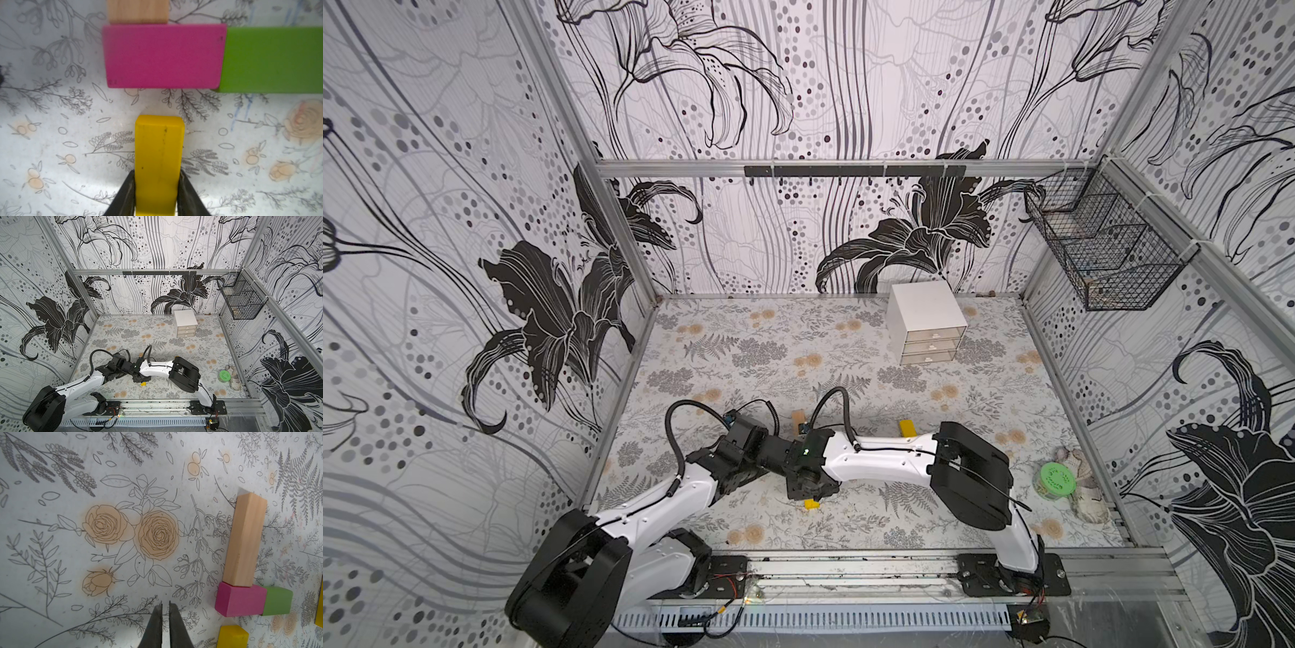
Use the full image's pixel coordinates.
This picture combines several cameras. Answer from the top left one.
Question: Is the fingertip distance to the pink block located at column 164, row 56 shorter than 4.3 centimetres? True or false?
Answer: false

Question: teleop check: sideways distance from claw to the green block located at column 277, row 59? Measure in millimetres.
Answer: right: 59

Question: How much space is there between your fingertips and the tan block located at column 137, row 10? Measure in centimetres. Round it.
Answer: 10

